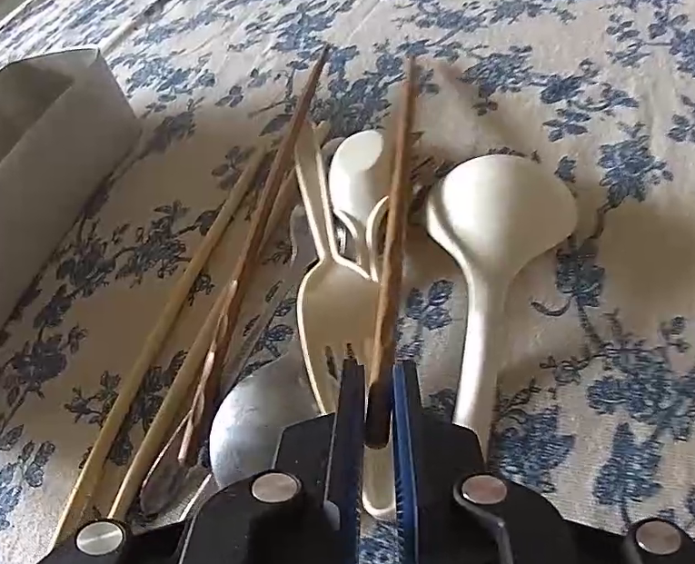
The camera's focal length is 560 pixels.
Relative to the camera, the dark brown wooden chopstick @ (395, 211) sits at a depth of 180 mm.
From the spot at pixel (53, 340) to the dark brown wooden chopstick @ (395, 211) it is 156 mm.
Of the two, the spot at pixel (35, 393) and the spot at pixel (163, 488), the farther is the spot at pixel (35, 393).
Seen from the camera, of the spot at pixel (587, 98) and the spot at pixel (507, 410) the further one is the spot at pixel (587, 98).
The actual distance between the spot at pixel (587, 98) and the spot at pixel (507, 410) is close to 152 mm.
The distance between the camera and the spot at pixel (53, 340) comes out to 218 mm.
